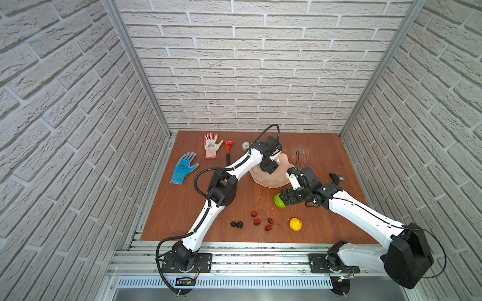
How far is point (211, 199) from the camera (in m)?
0.662
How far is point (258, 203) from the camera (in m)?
0.931
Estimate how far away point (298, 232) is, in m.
0.843
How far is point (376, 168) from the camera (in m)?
0.955
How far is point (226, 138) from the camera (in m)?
1.227
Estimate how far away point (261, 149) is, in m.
0.769
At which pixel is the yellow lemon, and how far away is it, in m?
(295, 224), 0.818 m
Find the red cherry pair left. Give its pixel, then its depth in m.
(254, 214), 0.871 m
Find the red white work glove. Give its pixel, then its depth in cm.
(211, 145), 116.1 cm
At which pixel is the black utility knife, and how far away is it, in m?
(336, 179), 1.015 m
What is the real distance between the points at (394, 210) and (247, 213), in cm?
67.7
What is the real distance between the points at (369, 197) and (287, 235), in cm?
54.4
